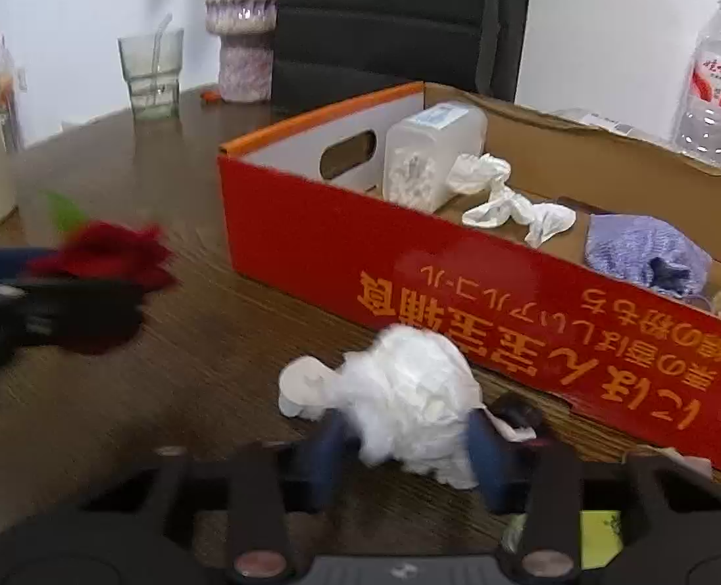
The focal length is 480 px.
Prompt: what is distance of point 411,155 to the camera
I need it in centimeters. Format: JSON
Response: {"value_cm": 31}

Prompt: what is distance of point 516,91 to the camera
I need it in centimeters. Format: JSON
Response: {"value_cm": 50}

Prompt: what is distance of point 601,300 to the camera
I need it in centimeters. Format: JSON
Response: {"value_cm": 16}

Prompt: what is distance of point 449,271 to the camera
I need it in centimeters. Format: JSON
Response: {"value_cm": 19}

